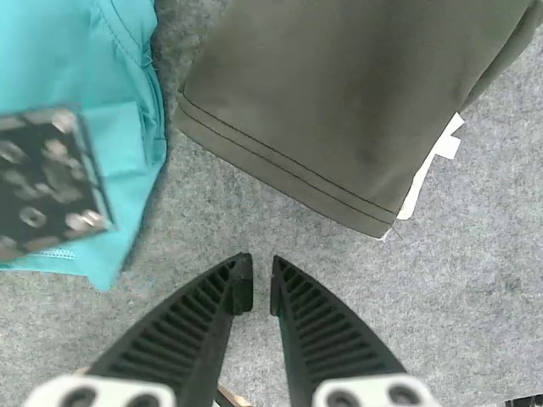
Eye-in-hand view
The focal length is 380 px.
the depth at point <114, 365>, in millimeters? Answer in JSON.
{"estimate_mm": 79}
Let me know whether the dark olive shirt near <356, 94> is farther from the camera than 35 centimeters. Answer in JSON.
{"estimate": false}
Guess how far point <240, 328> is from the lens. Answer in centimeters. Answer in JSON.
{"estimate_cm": 27.5}
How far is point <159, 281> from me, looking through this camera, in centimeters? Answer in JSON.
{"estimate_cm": 25.9}
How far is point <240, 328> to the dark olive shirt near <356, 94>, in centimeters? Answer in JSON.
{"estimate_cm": 17.8}
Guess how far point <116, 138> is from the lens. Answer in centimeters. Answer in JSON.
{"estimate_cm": 22.3}
